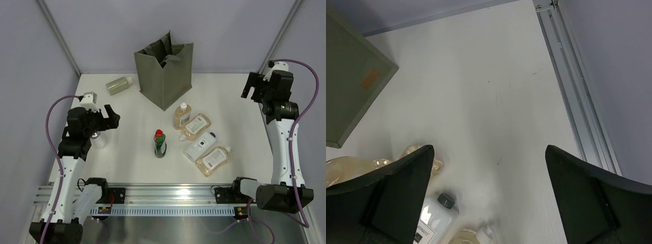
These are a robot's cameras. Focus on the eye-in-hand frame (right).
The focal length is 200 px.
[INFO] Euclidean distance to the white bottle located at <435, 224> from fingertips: 31.1 cm
